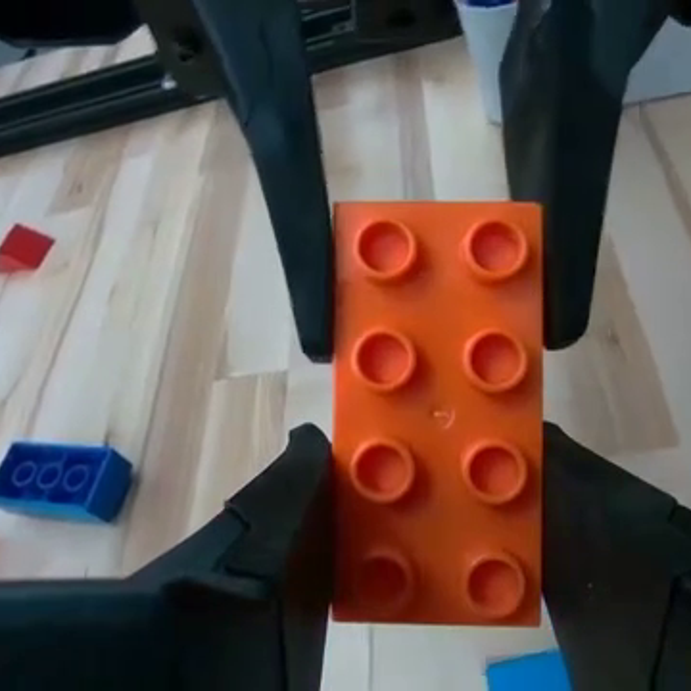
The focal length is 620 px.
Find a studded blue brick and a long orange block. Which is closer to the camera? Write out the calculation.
Studded blue brick: at (58, 480), depth ≈ 30.0 cm
Long orange block: at (436, 338), depth ≈ 9.4 cm
Depths: 9.4 < 30.0
Closer to the camera: long orange block
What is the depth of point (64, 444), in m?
0.31
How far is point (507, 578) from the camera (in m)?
0.09
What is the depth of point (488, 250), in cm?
9.5
